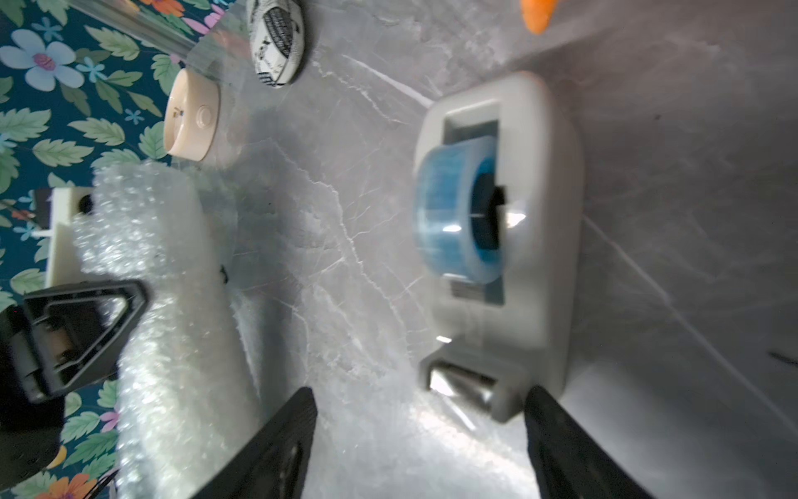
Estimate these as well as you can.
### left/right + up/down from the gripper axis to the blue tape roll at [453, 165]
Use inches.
right by 0.5; up by 2.7

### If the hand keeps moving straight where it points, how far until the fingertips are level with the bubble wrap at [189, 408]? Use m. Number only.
0.054

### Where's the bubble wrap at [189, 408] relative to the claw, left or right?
left

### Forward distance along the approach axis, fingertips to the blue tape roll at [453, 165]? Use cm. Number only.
2.6

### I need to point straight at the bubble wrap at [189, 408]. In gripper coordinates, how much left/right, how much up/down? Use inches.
left by 5.7; down by 3.2

